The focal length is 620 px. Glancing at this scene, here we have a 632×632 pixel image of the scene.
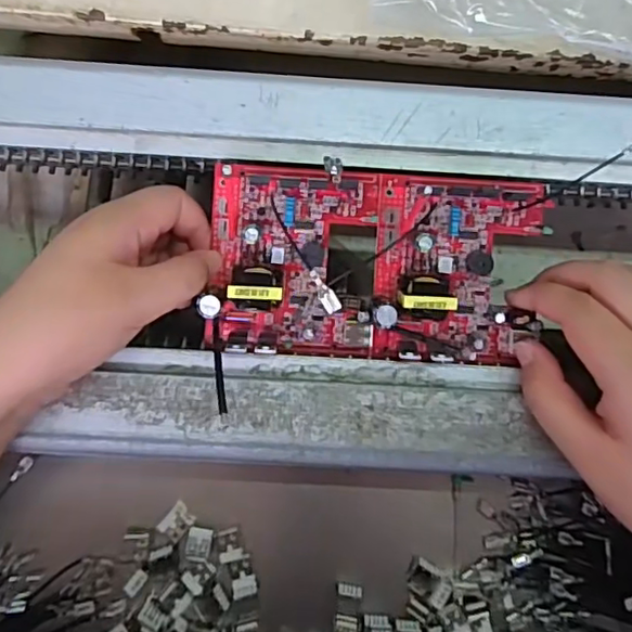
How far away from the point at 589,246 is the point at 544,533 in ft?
0.609

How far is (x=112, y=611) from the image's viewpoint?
37.4cm

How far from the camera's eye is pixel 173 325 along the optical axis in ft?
1.293

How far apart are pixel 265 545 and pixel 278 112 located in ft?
1.370

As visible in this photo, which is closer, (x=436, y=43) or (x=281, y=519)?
(x=436, y=43)

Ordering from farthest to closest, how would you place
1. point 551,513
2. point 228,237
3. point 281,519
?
1. point 281,519
2. point 551,513
3. point 228,237

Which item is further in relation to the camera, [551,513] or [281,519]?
[281,519]

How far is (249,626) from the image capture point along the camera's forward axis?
0.372m

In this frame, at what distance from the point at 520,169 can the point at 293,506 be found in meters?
0.400

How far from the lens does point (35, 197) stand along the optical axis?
421 mm

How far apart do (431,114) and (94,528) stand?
0.289 metres

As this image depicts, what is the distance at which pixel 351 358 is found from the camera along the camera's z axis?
32.9cm

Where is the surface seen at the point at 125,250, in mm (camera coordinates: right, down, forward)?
(-87, -34, 286)

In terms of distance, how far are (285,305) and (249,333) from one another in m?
0.023

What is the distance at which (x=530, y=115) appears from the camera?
12.46 inches

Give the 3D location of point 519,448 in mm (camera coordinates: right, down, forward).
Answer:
(98, 57, 319)

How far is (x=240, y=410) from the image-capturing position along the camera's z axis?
0.318m

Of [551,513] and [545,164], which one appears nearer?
[545,164]

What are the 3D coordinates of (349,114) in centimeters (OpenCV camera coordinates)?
(1.8, -11.0, 31.3)

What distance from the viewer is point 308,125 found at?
12.33 inches

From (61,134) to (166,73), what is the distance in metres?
0.064

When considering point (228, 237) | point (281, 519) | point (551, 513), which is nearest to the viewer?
point (228, 237)

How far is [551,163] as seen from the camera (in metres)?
0.321
